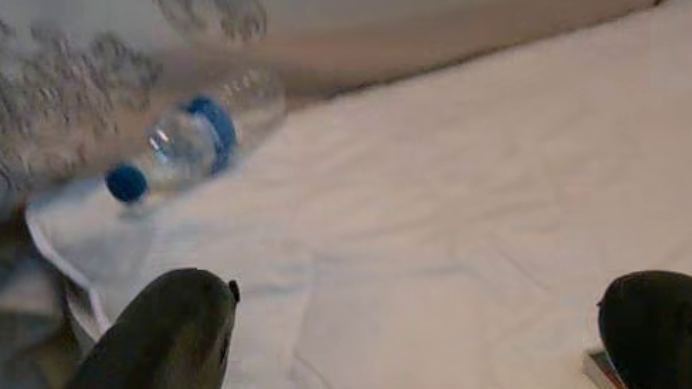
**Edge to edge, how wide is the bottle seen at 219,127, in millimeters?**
63 millimeters.

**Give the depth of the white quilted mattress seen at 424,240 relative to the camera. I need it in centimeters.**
44 centimeters.

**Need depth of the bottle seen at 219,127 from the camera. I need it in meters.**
0.50 meters.

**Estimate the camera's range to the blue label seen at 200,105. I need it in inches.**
19 inches.

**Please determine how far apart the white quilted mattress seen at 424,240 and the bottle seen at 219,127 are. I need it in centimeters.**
21 centimeters.

